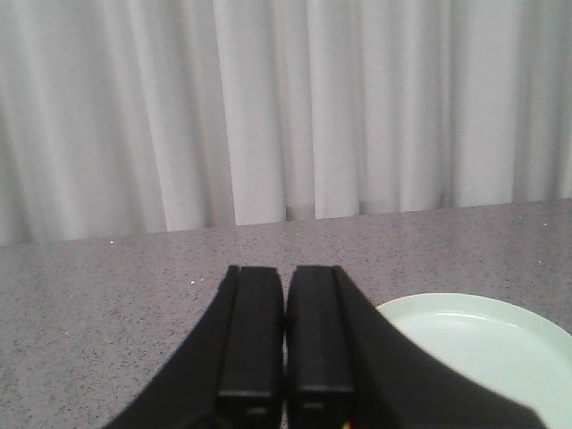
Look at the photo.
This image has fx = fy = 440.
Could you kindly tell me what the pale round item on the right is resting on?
The speckled surface
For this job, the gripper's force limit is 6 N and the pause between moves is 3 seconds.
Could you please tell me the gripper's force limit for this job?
6 N
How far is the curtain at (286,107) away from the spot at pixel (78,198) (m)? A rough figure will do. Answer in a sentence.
The actual distance between the curtain at (286,107) and the spot at pixel (78,198) is close to 0.37 m.
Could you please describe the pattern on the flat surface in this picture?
It has a fine speckled pattern over a greyish-brown colour.
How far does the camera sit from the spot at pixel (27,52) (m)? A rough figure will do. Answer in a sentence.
Measured from the camera, the spot at pixel (27,52) is 0.66 m away.
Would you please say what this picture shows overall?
A gripper's dark fingers reach over a speckled greyish-brown surface with a pale round dish-like item on the right and a white pleated curtain behind.
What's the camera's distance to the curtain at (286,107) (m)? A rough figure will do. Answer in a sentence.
The camera is separated from the curtain at (286,107) by 0.69 m.
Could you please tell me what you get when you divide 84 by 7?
Dividing 84 by 7 gives 12.
